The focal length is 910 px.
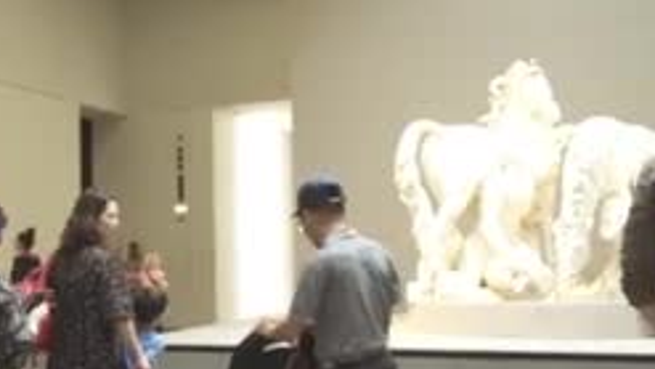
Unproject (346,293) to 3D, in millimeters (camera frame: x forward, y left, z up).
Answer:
(3164, -58, -380)

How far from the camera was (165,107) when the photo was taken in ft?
49.5

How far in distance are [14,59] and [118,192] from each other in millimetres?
3325

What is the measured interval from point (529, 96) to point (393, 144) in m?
3.70

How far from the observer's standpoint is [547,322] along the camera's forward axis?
283 inches

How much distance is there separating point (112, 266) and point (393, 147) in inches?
311

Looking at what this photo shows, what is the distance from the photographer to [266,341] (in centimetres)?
365

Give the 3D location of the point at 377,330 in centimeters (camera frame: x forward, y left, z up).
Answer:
(320, -17, -51)

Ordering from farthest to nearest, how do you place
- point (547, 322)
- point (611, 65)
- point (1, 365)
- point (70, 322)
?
point (611, 65) > point (547, 322) > point (70, 322) > point (1, 365)

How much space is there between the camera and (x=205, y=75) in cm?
1493

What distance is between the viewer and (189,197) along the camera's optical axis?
14804 mm

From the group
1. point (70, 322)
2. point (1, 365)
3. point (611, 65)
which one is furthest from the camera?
point (611, 65)

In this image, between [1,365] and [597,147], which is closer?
[1,365]

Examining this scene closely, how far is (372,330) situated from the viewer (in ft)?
10.4

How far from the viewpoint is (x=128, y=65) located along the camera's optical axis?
50.7ft

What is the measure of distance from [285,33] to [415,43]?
341 cm

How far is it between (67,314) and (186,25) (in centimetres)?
1175

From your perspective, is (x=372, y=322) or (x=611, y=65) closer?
(x=372, y=322)

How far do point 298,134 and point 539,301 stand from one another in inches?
202

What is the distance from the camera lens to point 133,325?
419cm

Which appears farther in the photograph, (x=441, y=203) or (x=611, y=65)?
(x=611, y=65)

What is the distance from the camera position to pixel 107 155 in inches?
603

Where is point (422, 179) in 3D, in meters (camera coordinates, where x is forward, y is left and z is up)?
(8.22, -0.81, 0.03)
